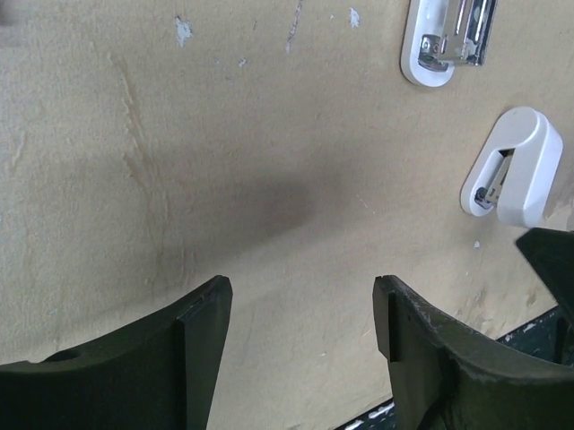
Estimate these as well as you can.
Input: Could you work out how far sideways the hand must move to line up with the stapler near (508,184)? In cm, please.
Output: About 10.7 centimetres right.
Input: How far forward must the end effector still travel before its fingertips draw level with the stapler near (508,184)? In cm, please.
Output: 7.5 centimetres more.
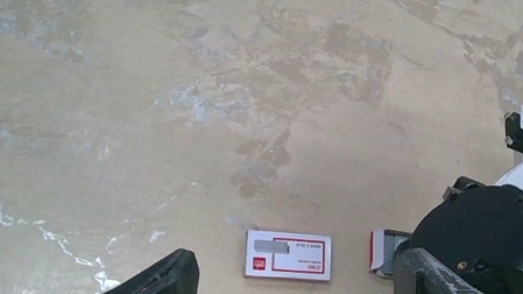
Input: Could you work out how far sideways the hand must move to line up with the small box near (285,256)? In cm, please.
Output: About 2.6 centimetres left.
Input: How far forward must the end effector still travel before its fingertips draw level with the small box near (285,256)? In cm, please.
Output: 14.1 centimetres more.
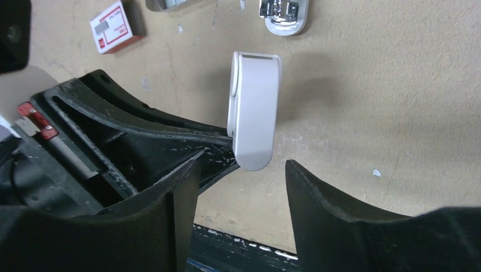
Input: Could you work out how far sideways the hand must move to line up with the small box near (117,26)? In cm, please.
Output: About 13.1 centimetres left.
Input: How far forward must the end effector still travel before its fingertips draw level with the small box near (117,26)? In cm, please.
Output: 17.0 centimetres more.
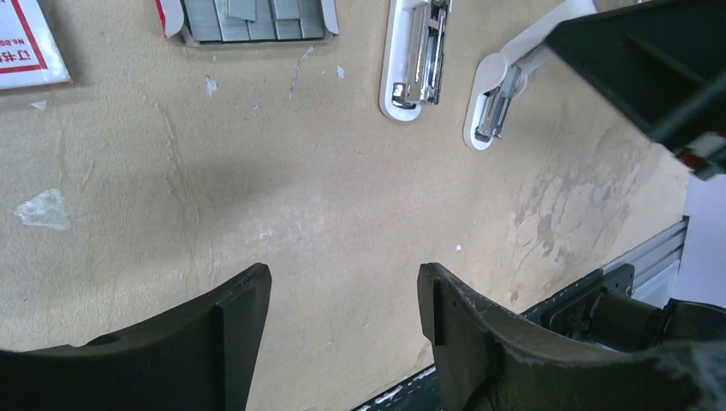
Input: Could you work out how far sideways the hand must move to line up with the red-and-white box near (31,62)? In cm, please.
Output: About 10.8 centimetres left.
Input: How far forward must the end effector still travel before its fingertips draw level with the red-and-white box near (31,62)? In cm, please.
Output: 4.0 centimetres more.
